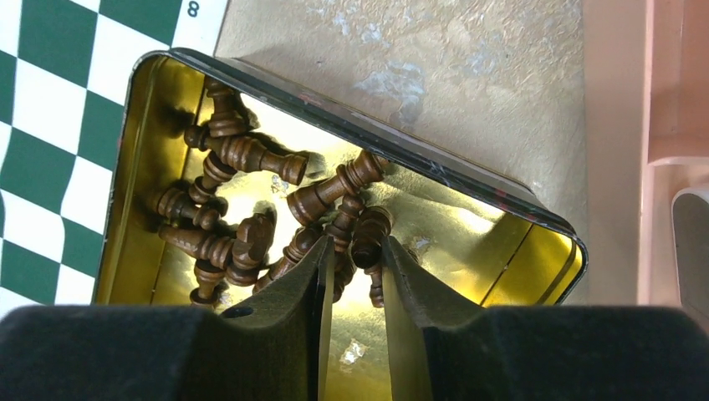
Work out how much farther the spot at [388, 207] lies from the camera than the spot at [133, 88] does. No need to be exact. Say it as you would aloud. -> Five centimetres
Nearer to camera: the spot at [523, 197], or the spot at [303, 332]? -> The spot at [303, 332]
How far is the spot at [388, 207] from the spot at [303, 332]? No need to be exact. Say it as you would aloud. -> Eleven centimetres
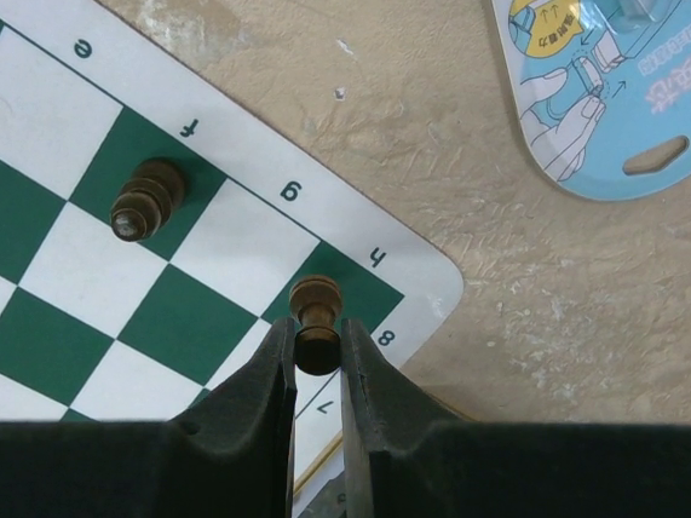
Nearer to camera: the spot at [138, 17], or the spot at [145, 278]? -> The spot at [138, 17]
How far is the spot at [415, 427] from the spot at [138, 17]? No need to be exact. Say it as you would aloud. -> Fourteen centimetres
